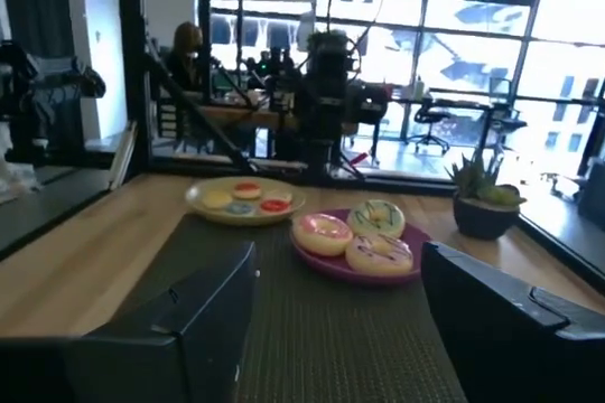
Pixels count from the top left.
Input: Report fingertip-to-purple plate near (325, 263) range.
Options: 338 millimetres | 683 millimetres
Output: 338 millimetres
